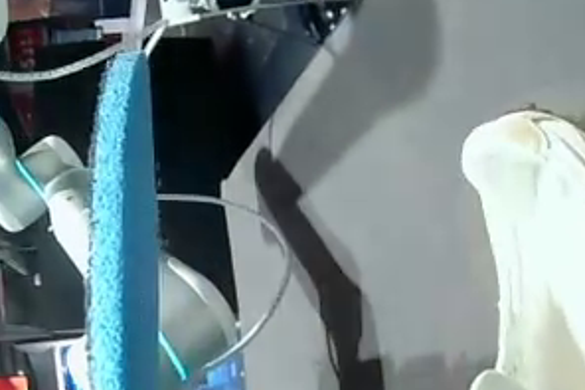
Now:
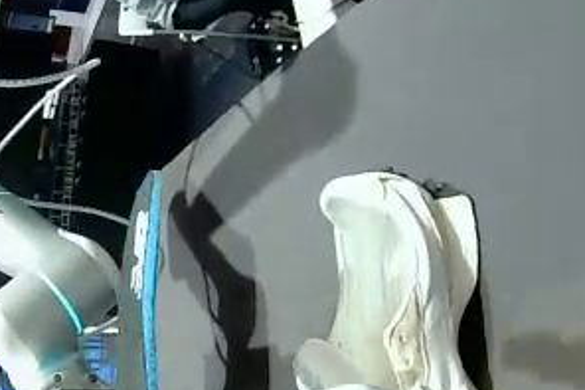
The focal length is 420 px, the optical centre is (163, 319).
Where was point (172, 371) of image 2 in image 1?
[286, 385]
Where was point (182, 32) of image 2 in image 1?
[230, 11]
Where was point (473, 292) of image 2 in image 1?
out of view
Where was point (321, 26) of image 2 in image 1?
out of view
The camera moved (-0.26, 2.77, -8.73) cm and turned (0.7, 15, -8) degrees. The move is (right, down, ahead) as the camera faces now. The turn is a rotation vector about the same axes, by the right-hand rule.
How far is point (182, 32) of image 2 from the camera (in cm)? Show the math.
In image 1: (230, 11)
Lens distortion: too large to triangulate
Depth: about 139.3 cm
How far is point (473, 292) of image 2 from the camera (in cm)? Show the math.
In image 1: out of view, so can't triangulate
Depth: about 25.7 cm
